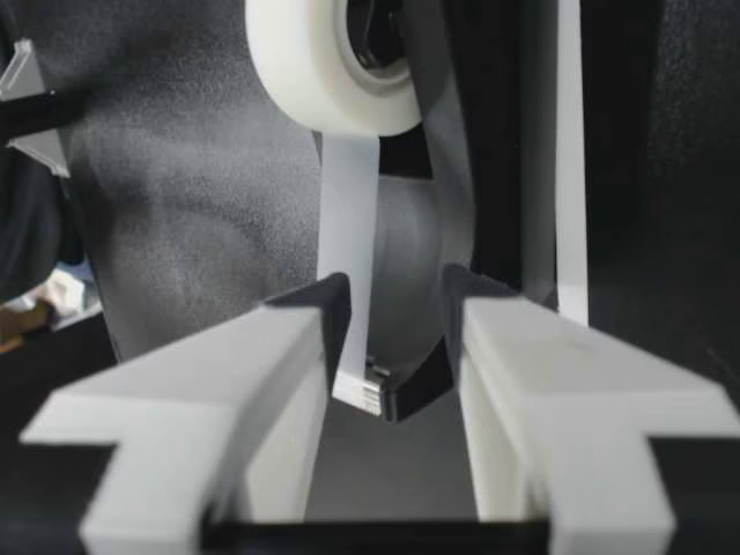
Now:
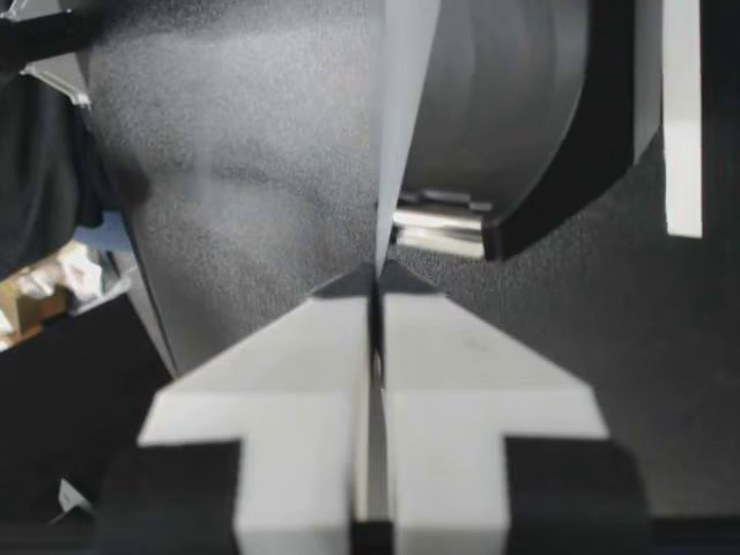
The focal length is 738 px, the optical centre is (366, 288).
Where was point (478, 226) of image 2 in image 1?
[377, 388]
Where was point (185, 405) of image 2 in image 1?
on the gripper
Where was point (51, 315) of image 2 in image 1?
[31, 327]
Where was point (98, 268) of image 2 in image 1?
[81, 286]
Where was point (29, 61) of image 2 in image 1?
[12, 138]
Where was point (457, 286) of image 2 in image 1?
hidden
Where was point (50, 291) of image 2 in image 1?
[31, 305]
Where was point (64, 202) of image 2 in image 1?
[45, 241]
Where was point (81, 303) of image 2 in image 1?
[61, 318]
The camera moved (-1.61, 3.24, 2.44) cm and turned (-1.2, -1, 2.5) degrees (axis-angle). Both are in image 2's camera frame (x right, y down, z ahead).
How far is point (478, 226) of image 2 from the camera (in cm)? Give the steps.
Match in image 1: (377, 388)
Lens distortion: small
With the camera's turn undone = (377, 388) rotated by (1.2, 1, -2.5) degrees = (394, 371)
Disparity in y = 371 − 226 = 145 px
Pixels from centre = 371 − 288 = 83 px
Depth = (focal length × move down − pixels from centre × move ahead) ÷ disparity = (738 × 3.24 − 83 × 2.44) ÷ 145 = (2391.12 − 202.52) ÷ 145 = 2188.6 ÷ 145 = 15.1 cm
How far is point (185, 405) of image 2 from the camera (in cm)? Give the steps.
Match in image 1: it moves with the camera, so can't triangulate
Depth ≈ 6.7 cm
